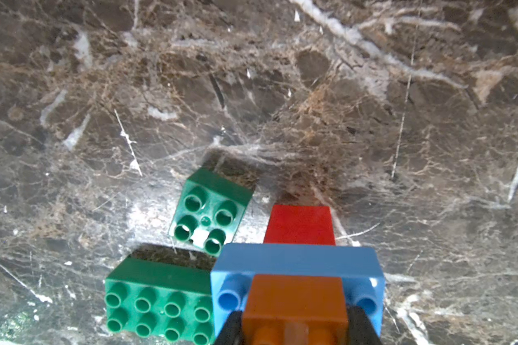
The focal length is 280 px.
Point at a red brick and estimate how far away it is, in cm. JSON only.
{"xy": [300, 226], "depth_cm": 14.0}
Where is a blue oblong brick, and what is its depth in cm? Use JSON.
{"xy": [297, 263], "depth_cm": 10.7}
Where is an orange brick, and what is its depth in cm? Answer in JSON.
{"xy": [297, 296], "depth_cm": 9.1}
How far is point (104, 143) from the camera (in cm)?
15.1
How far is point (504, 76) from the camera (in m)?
0.135
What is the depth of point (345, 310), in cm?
8.6
